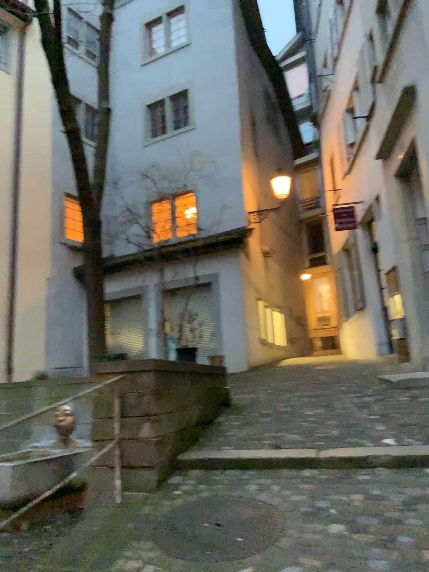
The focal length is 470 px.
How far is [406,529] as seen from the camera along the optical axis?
2408mm

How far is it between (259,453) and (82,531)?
1342mm

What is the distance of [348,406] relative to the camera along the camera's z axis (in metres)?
4.64

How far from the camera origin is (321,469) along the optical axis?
10.6 feet

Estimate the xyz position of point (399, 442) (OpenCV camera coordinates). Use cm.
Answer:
(135, 117, 343)

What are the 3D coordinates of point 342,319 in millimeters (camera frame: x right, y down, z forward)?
(957, 296, 3539)

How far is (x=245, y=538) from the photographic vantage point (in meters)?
2.44

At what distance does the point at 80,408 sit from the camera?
134 inches

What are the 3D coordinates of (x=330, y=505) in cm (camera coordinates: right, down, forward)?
(67, 129, 271)

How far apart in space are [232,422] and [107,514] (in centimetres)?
179

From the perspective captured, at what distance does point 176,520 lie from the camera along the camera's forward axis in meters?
2.69

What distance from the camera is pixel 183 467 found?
137 inches

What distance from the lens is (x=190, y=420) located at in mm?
3854

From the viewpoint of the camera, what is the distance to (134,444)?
3416mm
